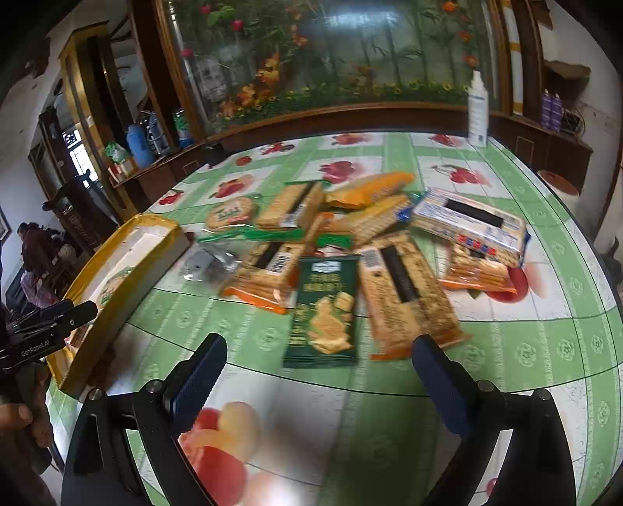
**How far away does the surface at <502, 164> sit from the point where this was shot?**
30.9 centimeters

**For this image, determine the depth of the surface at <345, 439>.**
11.6 centimeters

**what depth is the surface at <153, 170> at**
123.4 centimeters

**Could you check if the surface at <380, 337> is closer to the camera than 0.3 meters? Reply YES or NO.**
YES

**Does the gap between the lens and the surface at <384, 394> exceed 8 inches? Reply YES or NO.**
NO

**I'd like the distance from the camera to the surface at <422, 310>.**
14.7 centimeters

